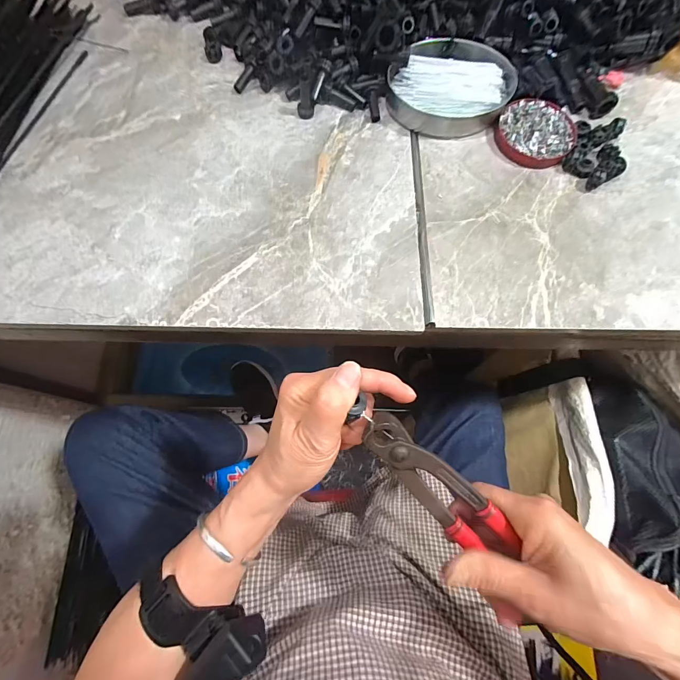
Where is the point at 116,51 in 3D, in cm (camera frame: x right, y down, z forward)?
(-25.4, -32.4, 41.3)

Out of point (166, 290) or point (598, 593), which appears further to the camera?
point (166, 290)

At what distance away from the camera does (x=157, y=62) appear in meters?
0.41

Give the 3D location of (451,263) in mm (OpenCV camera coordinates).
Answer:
(106, -72, 350)

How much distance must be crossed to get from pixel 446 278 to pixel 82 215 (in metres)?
0.35

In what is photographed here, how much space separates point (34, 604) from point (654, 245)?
3.882 feet

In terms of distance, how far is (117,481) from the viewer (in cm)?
42.5

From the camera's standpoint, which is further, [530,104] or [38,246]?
[530,104]

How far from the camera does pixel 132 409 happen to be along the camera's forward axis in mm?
503

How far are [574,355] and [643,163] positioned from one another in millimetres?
261

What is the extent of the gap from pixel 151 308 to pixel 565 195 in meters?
0.43

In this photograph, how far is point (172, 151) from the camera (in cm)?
37.1

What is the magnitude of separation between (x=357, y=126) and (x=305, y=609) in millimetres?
534

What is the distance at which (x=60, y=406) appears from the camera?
2.532 feet

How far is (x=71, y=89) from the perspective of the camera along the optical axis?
0.39 metres

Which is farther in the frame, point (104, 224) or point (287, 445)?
point (104, 224)

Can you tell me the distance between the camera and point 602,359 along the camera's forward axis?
52.9 centimetres

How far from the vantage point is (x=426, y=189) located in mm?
379

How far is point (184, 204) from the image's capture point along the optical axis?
1.156 ft

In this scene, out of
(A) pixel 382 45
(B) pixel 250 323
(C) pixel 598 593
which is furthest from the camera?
(A) pixel 382 45

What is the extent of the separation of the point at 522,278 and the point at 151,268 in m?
0.35

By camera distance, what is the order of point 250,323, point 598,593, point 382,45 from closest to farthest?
point 598,593, point 250,323, point 382,45

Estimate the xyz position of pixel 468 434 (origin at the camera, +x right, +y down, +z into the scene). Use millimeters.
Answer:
(198, 148, 545)
